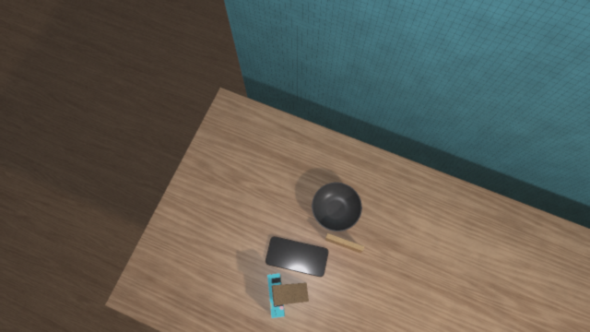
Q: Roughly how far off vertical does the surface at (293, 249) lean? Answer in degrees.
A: Roughly 90 deg
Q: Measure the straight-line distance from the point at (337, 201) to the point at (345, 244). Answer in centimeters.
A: Roughly 13.1 centimeters
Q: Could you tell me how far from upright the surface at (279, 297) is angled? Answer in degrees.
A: Roughly 44 deg
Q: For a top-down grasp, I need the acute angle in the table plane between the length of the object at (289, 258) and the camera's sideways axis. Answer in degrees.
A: Roughly 13 deg
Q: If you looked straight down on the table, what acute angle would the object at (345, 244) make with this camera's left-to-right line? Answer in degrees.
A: Roughly 20 deg
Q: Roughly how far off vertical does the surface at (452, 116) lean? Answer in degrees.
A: Roughly 0 deg
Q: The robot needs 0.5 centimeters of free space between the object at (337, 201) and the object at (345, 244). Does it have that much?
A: Yes
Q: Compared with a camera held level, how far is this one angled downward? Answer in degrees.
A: Roughly 72 deg
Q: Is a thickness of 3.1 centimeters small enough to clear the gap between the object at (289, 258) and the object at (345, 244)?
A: No
